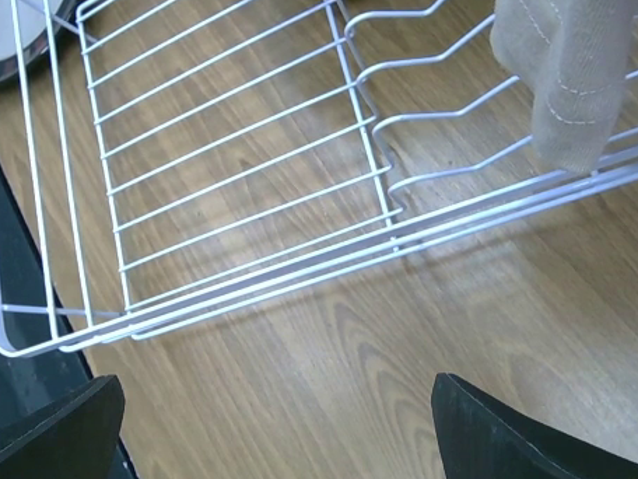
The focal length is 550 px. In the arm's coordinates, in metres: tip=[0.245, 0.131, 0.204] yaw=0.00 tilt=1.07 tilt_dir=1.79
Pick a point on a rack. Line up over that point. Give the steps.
Rack: pixel (206, 147)
Going straight down, the gripper lands at: (405, 394)
Error right in the picture ≈ -0.134 m
Error up in the picture ≈ 0.176 m
Picture right, in the arm's axes = (cos(yaw), sin(yaw)) = (cos(0.00), sin(0.00)) = (1.000, 0.000)
Picture up, in the arm's axes = (-sin(yaw), cos(yaw)) = (0.000, 1.000)
Move = error right × picture right + error up × picture up = -0.134 × (1.000, 0.000) + 0.176 × (0.000, 1.000) = (-0.134, 0.176) m
Goal = tip + move = (0.245, 0.131) + (-0.134, 0.176) = (0.111, 0.307) m
Length of the move = √((-0.134)² + 0.176²) = 0.221 m
Already lined up (within 0.02 m)? 0.221 ≥ 0.02, so no
